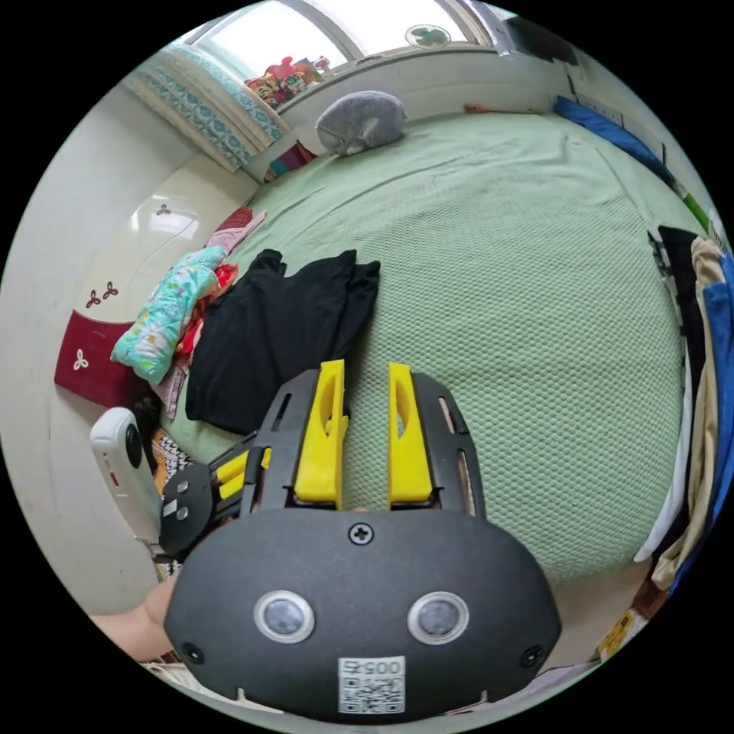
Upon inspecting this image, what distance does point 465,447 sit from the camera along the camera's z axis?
0.236ft

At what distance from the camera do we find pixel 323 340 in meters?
0.301

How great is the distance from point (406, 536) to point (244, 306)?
1.674 ft

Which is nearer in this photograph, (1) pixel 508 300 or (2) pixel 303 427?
(2) pixel 303 427

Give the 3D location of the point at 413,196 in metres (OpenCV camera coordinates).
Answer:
(0.093, -0.374, 0.367)

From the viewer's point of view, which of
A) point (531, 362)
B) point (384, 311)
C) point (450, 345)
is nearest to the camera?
point (531, 362)

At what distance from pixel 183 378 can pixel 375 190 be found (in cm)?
87.4

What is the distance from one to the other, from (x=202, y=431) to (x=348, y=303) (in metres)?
0.529

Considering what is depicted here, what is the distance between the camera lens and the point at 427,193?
35.1 cm

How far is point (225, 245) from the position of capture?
846mm

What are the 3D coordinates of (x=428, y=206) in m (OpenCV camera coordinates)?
(0.114, -0.321, 0.337)

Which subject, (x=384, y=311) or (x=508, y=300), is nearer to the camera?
(x=508, y=300)

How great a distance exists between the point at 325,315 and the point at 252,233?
2.882 ft

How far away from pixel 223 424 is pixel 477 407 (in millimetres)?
467

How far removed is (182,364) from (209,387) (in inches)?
14.58

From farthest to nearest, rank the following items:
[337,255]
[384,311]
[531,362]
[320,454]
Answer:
[337,255]
[384,311]
[531,362]
[320,454]

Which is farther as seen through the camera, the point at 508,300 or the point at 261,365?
the point at 261,365

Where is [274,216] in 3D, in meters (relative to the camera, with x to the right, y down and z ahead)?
(-0.414, -0.665, 0.732)

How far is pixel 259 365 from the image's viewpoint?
35.3cm

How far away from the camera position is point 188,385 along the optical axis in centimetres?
46.4

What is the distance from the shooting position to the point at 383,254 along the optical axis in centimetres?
34.9

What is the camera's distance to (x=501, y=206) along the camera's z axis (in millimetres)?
265

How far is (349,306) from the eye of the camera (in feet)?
1.049
